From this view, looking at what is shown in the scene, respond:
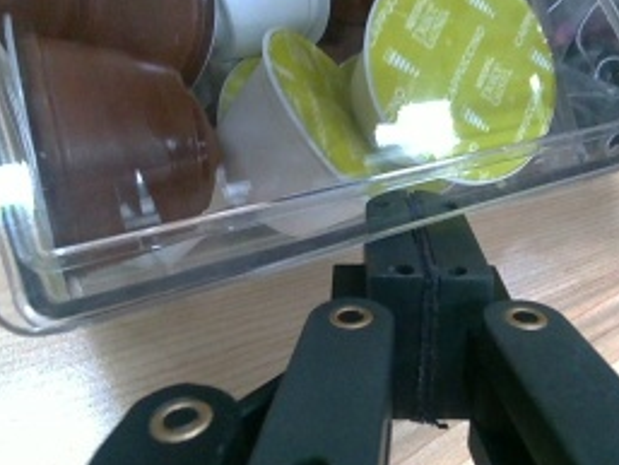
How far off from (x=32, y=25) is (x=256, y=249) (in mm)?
64

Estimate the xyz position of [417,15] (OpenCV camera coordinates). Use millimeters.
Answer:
(24, -49, 116)

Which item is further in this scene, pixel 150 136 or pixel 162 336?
pixel 162 336

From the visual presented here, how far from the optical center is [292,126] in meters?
0.11

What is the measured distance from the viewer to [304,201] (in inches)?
4.33

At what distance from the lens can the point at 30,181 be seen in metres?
0.09

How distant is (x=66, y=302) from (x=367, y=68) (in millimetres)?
73

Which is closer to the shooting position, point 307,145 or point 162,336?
point 307,145

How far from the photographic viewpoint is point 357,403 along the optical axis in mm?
61

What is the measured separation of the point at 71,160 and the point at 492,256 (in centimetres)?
16.4

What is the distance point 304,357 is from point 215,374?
3.95 inches

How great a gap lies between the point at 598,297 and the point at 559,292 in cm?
1.9

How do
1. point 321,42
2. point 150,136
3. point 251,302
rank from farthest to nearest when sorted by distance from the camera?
point 251,302, point 321,42, point 150,136

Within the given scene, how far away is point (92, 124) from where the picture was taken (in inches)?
3.75

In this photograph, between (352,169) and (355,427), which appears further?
(352,169)

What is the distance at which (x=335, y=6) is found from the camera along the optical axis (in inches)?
5.84

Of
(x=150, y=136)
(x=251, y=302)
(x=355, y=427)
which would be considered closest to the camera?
(x=355, y=427)

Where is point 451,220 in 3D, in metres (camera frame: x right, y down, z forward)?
(0.031, -0.003, 0.112)

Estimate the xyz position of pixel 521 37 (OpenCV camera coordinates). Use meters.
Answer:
(0.053, -0.049, 0.126)

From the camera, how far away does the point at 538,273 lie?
0.681ft

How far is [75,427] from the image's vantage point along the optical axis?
149 mm

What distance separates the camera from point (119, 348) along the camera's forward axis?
0.16 m
